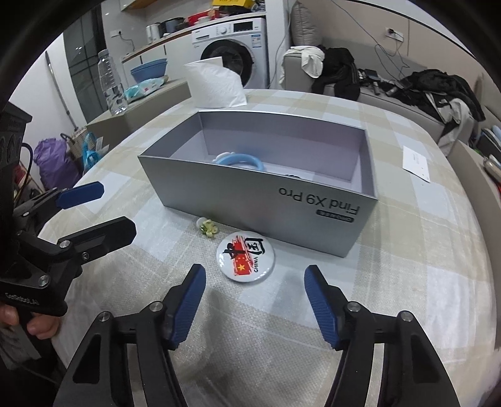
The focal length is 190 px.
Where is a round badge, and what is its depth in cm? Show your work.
Pixel: (246, 255)
Edge pixels: (217, 256), (274, 256)
Size in pixels = 274 − 217 = 57 px
Actual size ≈ 4.2 cm
Depth = focal length × actual size ÷ size in pixels = 190 × 4.2 ÷ 57 = 14.0 cm
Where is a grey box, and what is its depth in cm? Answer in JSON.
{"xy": [322, 209], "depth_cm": 10.7}
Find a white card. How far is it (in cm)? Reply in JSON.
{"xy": [415, 163], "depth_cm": 21.3}
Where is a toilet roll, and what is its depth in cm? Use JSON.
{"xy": [214, 86], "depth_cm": 34.6}
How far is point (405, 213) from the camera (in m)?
0.158
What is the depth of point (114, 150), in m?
0.307
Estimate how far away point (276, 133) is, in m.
0.181
